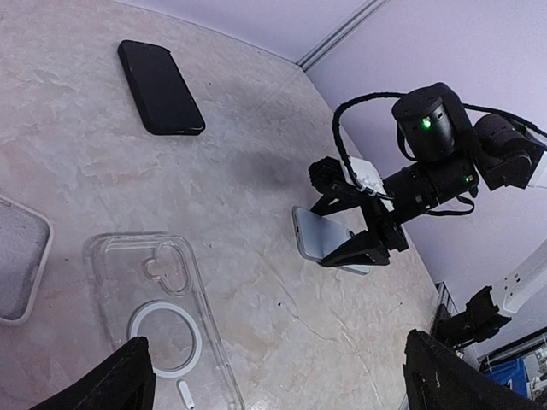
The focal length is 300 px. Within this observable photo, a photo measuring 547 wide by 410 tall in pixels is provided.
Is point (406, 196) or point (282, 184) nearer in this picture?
point (406, 196)

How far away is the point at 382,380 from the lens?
0.326 meters

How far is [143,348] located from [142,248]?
0.134m

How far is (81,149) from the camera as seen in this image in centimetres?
21.2

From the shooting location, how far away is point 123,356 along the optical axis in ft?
0.254

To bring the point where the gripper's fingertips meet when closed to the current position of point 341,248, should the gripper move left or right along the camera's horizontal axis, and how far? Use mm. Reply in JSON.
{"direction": "right", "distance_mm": 75}

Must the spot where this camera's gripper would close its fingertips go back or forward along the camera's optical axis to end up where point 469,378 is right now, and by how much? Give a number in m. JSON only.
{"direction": "back", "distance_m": 0.036}

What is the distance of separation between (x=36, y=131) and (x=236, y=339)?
237 mm

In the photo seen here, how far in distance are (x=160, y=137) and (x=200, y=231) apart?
106 mm

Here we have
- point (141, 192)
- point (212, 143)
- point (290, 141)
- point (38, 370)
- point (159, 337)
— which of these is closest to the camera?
point (38, 370)

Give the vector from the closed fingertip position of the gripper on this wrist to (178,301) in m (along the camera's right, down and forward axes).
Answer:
(-0.073, 0.021, 0.116)

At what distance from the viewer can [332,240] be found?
1.311 feet

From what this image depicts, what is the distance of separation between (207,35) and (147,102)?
297mm

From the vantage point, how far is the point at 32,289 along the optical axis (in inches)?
5.29

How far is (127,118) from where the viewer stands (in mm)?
265

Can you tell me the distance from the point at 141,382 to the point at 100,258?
12.7cm

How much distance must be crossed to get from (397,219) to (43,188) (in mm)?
339

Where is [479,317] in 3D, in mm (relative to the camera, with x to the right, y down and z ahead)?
(382, 209, 447)

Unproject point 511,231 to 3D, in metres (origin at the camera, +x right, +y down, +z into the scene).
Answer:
(0.582, 0.064, 0.580)

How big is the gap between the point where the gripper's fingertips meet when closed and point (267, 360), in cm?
16.3

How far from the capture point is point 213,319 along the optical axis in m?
0.224

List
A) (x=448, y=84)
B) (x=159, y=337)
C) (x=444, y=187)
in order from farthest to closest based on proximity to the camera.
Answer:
1. (x=448, y=84)
2. (x=444, y=187)
3. (x=159, y=337)

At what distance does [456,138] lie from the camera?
0.867 ft

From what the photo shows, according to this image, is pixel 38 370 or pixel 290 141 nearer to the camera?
pixel 38 370

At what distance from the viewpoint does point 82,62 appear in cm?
25.1

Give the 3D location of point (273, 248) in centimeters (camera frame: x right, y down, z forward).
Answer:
(-0.1, 4.6, 31.6)

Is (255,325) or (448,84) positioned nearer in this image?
(255,325)
